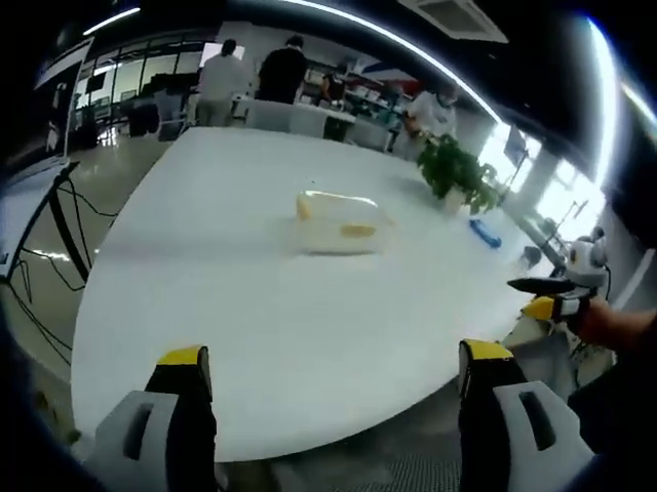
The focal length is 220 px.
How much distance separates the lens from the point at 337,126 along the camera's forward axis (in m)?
2.738

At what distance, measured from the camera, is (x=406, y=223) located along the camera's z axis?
1.986 ft

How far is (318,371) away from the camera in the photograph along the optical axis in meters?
0.234

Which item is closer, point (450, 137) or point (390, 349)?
point (390, 349)

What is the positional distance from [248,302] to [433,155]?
82.8 centimetres

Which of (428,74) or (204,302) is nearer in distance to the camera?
(204,302)

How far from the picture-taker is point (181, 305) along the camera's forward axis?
0.231m

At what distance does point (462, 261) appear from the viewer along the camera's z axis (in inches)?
21.60

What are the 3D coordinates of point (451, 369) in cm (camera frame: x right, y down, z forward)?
(18.9, 20.3, 27.6)

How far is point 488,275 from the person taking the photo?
546 mm

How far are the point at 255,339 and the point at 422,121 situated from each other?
1.691 m

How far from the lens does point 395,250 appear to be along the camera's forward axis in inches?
18.97

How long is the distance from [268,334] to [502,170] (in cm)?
534.0

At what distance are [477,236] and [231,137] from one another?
1.121 meters

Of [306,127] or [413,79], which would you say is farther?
[413,79]

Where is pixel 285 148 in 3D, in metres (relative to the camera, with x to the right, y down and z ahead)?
(-0.204, -0.404, 0.821)

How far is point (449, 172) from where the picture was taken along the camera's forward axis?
71.8 centimetres
